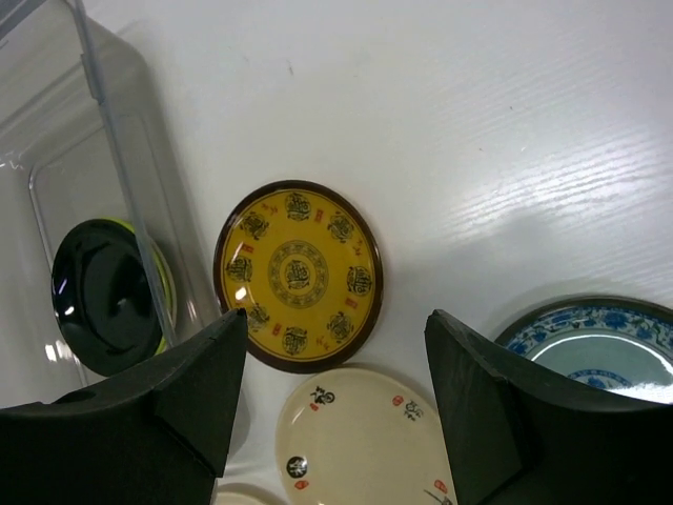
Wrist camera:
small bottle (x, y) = Small bottle not visible.
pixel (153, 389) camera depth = 7.7 cm.
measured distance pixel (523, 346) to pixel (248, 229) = 22.6 cm.
